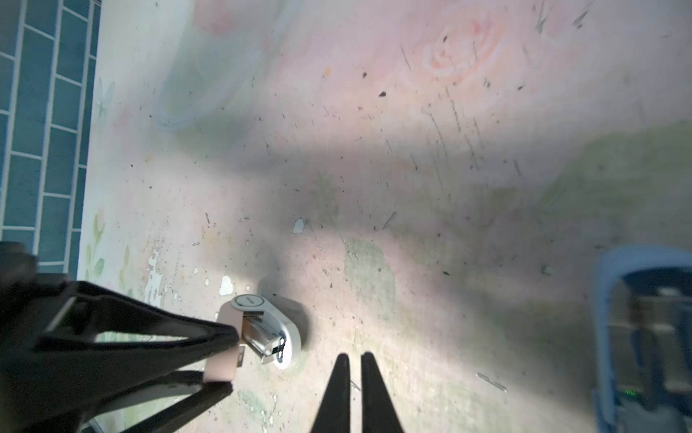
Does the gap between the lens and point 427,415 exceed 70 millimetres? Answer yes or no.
yes

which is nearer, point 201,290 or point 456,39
point 456,39

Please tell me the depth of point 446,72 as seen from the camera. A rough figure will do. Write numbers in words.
one hundred thirty-three millimetres

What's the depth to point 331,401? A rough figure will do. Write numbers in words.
seventy millimetres

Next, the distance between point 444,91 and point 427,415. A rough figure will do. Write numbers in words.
one hundred sixty-two millimetres

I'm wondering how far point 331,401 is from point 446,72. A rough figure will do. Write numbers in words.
one hundred fifty-two millimetres

